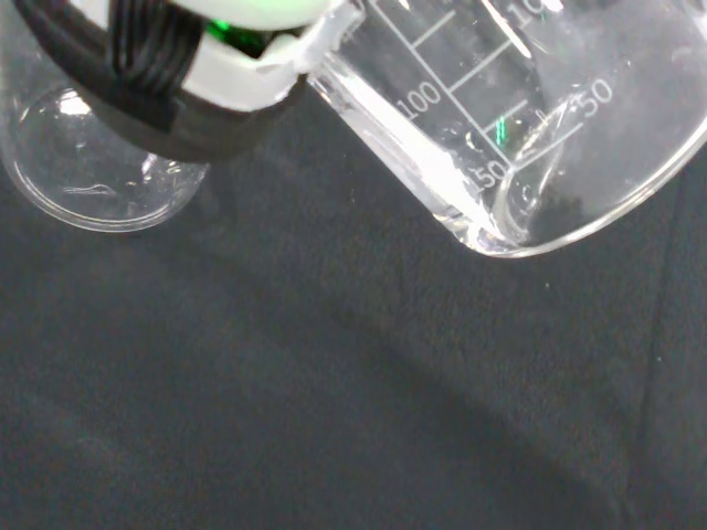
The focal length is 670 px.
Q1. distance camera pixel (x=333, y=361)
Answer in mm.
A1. 236 mm

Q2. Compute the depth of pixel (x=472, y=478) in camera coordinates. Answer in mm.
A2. 243 mm

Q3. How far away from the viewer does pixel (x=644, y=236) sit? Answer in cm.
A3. 34.1 cm

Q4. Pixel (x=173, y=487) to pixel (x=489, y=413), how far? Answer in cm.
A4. 12.0 cm

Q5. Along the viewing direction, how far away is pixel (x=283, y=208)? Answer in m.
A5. 0.252 m

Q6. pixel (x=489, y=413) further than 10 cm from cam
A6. yes

